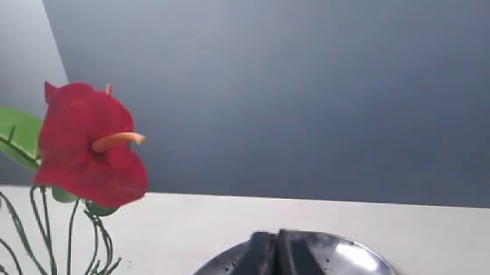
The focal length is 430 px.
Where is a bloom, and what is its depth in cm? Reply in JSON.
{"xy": [88, 159], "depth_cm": 27.3}
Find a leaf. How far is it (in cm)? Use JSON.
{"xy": [20, 129], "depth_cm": 34.3}
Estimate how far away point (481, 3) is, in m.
0.81
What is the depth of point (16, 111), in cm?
34.2
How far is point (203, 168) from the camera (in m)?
1.10
